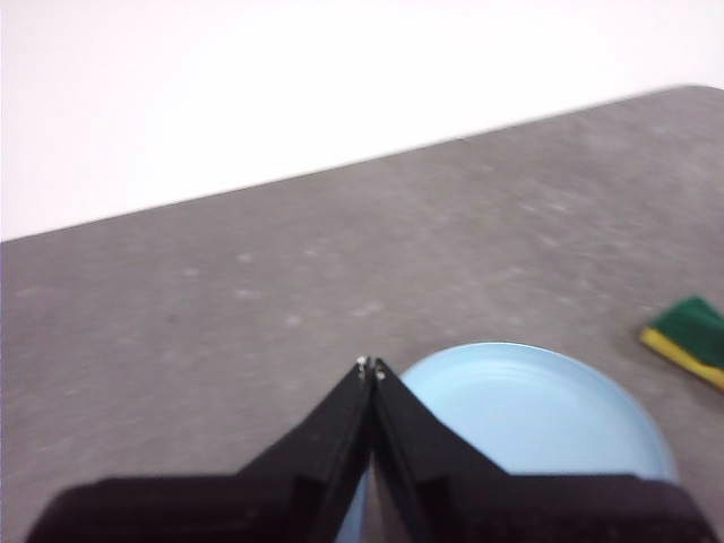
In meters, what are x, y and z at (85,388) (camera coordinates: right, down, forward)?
(-0.258, 0.105, 0.467)

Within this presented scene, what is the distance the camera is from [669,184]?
709 millimetres

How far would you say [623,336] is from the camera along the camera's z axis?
1.579ft

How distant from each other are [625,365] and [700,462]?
0.320 ft

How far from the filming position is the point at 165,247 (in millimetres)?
657

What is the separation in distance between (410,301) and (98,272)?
0.378 metres

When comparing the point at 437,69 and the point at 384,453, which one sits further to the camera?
the point at 437,69

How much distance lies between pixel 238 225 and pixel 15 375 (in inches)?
11.88

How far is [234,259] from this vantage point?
62.3 centimetres

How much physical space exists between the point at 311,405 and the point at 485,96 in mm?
638

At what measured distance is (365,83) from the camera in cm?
76.9

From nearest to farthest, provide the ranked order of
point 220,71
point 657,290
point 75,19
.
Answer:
point 657,290 < point 75,19 < point 220,71

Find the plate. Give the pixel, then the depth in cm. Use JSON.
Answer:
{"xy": [532, 414], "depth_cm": 41.1}

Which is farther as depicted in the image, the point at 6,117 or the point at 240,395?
the point at 6,117

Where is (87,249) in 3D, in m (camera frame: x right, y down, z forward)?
(-0.363, -0.029, 0.662)

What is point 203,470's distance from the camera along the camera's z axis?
0.392 meters

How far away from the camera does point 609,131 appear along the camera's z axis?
2.829 ft

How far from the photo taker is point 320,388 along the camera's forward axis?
450 mm
